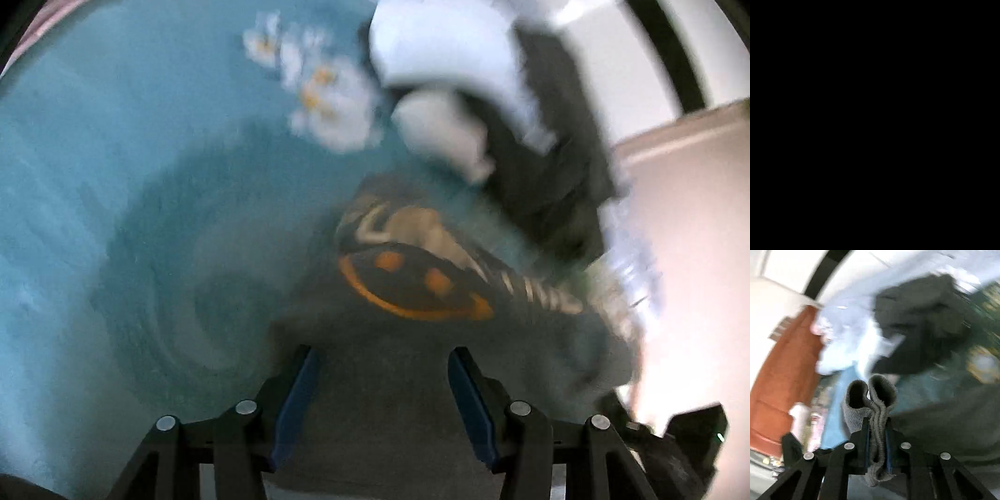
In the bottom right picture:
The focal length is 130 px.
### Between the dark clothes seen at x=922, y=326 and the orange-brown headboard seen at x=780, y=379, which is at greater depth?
orange-brown headboard

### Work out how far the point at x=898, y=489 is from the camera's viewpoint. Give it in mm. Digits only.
184

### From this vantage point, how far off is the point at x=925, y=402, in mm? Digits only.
250

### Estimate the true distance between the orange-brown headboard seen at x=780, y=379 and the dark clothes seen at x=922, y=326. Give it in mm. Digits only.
1187

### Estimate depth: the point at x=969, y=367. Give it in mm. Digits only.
201

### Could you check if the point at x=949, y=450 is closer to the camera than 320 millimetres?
yes

